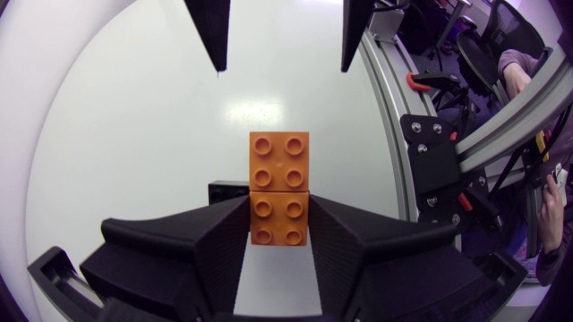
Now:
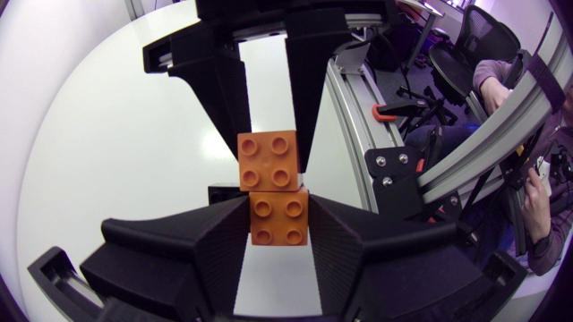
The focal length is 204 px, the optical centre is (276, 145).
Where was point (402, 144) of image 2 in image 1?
[435, 115]
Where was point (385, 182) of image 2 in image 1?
[420, 148]
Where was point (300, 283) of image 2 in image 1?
hidden
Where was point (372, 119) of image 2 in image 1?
[407, 86]
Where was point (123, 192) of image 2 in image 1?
[140, 149]
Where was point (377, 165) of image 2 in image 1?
[412, 131]
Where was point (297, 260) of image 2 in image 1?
hidden
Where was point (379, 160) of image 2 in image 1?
[414, 126]
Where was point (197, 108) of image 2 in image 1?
hidden
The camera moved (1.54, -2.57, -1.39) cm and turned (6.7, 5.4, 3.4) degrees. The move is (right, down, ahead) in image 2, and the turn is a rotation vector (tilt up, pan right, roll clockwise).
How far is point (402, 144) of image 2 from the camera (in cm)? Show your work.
Match in image 1: (435, 115)
Lens distortion: too large to triangulate
Depth ≈ 25.5 cm
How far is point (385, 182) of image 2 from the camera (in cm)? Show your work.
Match in image 1: (420, 148)
Lens distortion: too large to triangulate
Depth ≈ 21.8 cm
